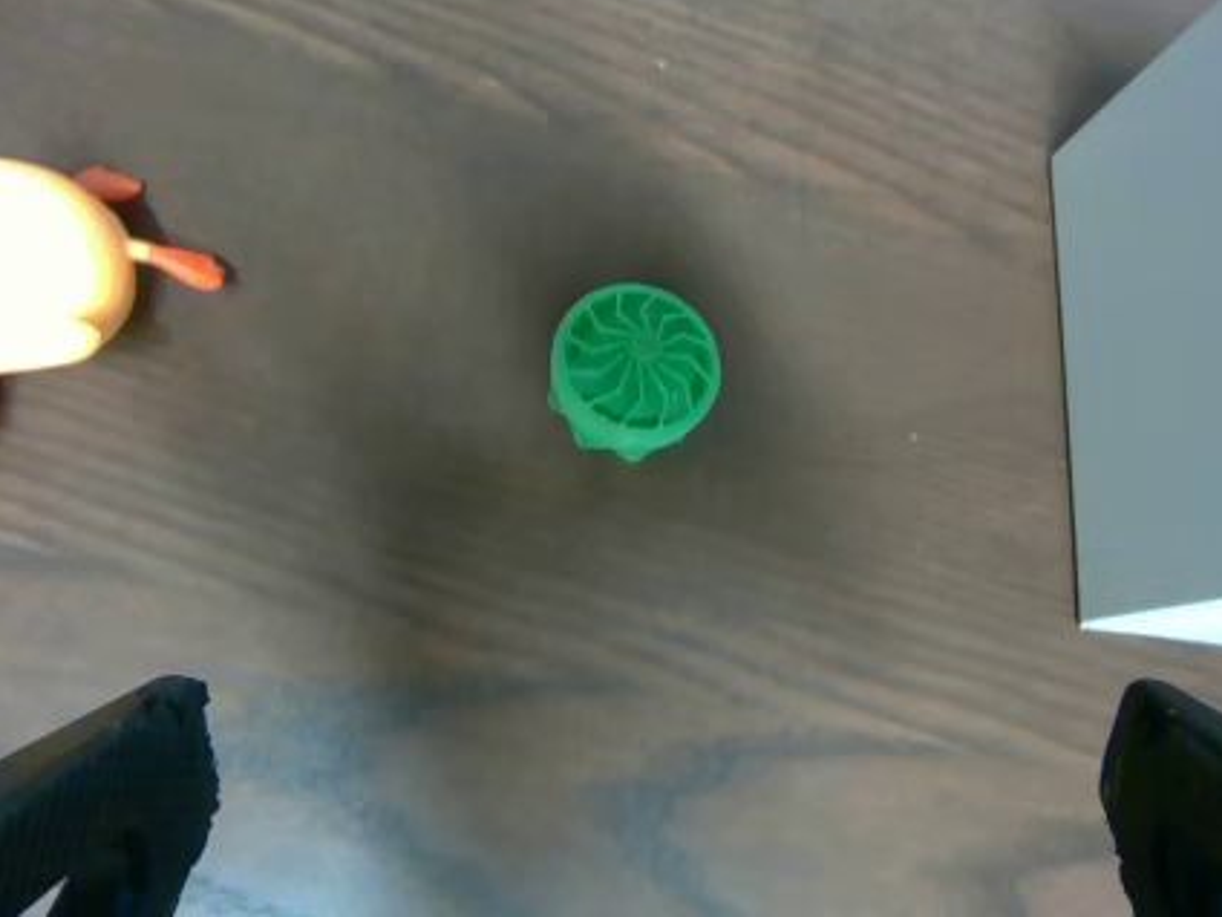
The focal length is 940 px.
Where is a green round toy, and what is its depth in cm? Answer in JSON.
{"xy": [635, 370], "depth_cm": 27.9}
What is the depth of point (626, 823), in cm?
26.4
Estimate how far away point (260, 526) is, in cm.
27.0
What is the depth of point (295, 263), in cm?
29.6
